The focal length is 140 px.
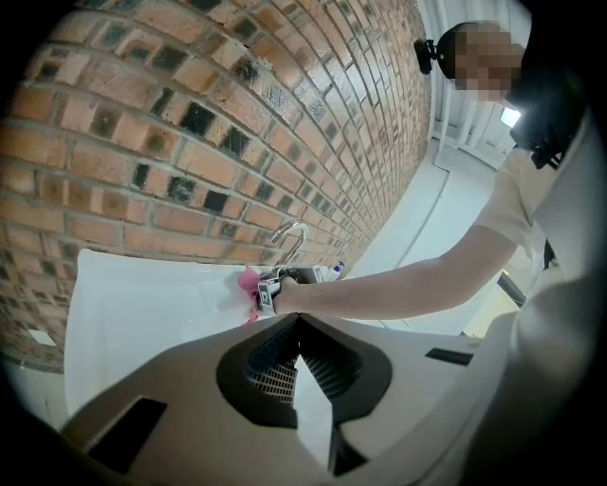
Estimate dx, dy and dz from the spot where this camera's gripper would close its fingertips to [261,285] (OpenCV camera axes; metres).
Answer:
(-0.097, 0.040, 0.184)

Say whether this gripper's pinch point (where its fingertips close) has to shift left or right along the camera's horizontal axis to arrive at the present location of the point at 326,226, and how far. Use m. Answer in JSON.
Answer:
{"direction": "right", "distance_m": 0.102}

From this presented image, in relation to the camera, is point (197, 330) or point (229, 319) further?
point (229, 319)

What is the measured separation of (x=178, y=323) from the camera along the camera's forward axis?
217 mm

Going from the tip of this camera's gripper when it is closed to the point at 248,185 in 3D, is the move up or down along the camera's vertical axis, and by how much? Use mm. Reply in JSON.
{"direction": "up", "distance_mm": 179}

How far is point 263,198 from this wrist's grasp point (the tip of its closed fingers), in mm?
300

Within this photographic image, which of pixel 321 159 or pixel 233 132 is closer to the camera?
pixel 233 132

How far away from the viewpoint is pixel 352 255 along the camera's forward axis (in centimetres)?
128.8

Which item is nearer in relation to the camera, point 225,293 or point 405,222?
point 225,293

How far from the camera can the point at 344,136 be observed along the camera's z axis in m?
0.375

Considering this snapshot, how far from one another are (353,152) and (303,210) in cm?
27.9

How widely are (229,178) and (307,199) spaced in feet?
0.821

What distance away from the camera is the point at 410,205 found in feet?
4.524

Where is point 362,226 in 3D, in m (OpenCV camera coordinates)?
(0.443, -0.115, 1.000)

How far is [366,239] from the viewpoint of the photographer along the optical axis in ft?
4.306

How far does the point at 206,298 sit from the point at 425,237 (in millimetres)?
1857

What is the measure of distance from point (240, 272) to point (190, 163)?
1.043ft

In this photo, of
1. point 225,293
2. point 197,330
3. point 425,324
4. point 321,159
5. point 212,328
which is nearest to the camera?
point 197,330

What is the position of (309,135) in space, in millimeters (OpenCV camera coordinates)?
(18, -265, 306)

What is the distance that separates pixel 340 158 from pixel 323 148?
9.6cm

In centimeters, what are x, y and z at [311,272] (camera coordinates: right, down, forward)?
(2.1, 7.1, 32.3)

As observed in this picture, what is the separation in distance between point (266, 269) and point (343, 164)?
462 millimetres

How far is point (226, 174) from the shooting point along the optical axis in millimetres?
247

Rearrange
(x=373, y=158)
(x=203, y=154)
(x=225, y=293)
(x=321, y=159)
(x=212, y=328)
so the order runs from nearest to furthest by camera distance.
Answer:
(x=203, y=154), (x=212, y=328), (x=225, y=293), (x=321, y=159), (x=373, y=158)

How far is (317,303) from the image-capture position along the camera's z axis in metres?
0.234

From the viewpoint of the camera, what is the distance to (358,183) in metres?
0.597

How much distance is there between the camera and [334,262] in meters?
1.040
